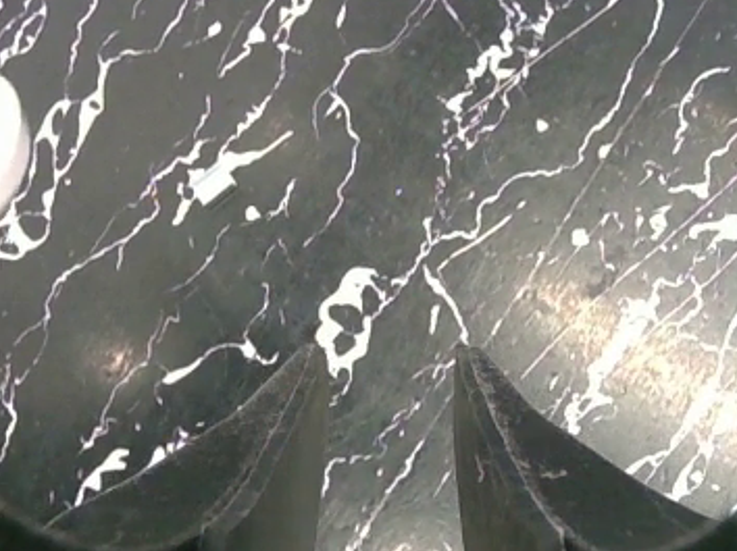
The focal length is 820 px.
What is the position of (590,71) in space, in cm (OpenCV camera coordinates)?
(9.0, -8.3, 32.6)

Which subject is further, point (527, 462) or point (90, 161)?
point (90, 161)

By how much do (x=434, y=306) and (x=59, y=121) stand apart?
19.8 cm

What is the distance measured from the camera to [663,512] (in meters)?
0.076

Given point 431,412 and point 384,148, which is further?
point 384,148

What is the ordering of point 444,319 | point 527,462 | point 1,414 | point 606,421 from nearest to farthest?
1. point 527,462
2. point 606,421
3. point 444,319
4. point 1,414

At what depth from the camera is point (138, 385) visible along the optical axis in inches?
13.71

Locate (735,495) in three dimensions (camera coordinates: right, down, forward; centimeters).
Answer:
(13.1, 7.8, 28.5)

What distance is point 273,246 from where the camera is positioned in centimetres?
34.5

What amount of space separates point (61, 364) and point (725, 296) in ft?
0.900

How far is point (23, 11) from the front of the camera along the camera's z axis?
1.309 feet

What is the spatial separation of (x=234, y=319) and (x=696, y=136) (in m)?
0.200

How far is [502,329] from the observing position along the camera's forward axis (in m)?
0.316

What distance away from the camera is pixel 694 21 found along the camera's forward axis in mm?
320

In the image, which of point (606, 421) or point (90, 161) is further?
point (90, 161)

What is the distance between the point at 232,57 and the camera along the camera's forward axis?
36.7 cm

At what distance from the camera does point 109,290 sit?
0.360 metres

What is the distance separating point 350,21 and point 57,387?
20.4cm

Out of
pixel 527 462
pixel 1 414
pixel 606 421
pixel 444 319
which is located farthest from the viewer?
pixel 1 414

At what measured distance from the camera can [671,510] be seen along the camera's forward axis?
3.05 inches

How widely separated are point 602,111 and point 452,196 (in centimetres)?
6.9

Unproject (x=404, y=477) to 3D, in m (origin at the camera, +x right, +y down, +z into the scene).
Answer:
(0.014, 0.077, 0.315)

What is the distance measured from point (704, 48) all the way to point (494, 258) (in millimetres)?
118
